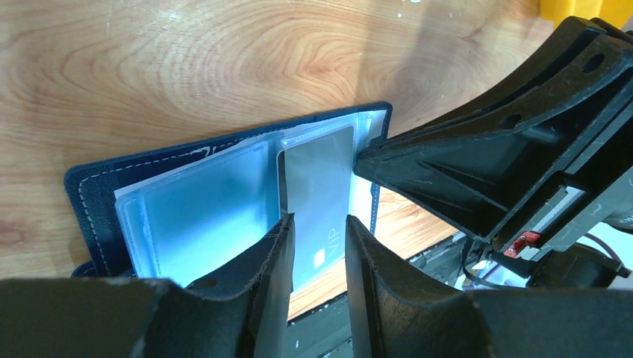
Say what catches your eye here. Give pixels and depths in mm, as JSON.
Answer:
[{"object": "grey credit card", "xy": [317, 186], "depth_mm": 166}]

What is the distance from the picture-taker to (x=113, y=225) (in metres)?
0.115

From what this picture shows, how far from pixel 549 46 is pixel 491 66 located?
0.397 ft

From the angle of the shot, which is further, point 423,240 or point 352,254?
point 423,240

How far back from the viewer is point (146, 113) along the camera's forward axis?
10.9 centimetres

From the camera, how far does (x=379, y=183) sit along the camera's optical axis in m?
0.184

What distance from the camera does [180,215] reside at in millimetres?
121

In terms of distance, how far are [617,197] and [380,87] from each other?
11.7 centimetres

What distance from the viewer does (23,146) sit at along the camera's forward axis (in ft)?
0.302

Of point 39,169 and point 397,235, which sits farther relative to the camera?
point 397,235

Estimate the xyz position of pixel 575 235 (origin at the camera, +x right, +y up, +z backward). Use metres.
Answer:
(0.115, -0.024, -0.145)

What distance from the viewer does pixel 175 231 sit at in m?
0.121

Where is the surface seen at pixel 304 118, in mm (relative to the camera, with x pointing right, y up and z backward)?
(-8, 30, -154)

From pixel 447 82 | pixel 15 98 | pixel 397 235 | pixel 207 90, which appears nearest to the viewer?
pixel 15 98

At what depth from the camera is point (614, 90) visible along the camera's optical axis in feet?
0.371

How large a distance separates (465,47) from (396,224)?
143 mm

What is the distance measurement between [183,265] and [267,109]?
0.241ft

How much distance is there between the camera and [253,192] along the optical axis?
144 millimetres
